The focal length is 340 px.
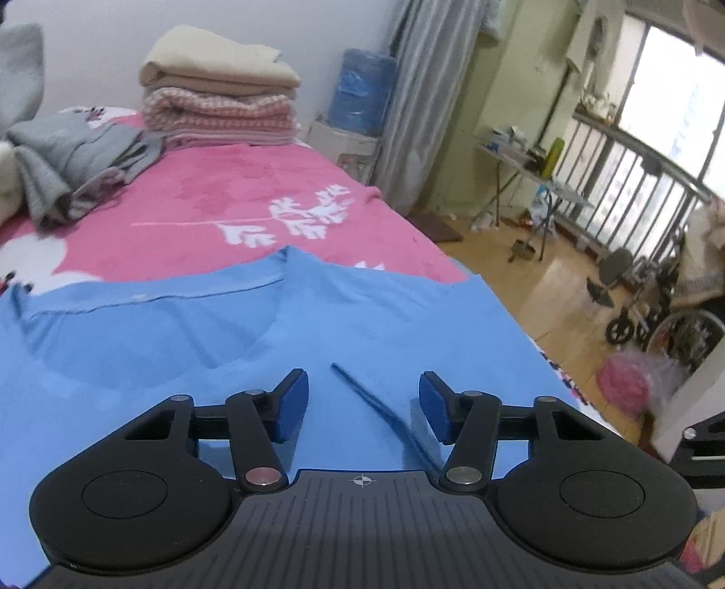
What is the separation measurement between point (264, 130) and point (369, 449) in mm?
448

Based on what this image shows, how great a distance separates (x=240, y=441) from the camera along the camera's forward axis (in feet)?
0.236

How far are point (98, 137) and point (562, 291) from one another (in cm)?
188.1

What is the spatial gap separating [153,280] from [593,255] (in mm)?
2674

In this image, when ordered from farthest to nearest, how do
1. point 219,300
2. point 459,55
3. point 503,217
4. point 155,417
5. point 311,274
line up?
point 503,217
point 459,55
point 311,274
point 219,300
point 155,417

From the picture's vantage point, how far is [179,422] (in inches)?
2.96

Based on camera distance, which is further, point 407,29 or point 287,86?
point 407,29

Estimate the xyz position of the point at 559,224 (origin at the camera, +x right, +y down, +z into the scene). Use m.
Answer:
(1.509, -0.590, 2.238)

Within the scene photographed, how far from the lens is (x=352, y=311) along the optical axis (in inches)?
8.18

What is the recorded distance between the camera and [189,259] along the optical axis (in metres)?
0.211

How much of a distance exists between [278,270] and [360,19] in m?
1.464

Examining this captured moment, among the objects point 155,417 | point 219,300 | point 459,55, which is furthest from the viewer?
point 459,55

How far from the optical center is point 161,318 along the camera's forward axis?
16.6cm

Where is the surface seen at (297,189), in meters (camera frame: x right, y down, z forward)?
(-0.068, -0.117, 0.337)

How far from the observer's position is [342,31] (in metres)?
1.090

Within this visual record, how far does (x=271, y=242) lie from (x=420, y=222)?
141.0cm

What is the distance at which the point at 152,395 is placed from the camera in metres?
0.131

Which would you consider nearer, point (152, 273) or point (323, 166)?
point (152, 273)

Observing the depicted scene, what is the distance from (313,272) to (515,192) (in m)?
2.062

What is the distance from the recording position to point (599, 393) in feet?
3.439

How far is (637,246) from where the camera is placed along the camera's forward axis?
5.999ft

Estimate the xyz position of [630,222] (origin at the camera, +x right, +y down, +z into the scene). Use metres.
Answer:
(1.945, -0.572, 1.845)

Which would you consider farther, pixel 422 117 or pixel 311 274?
pixel 422 117
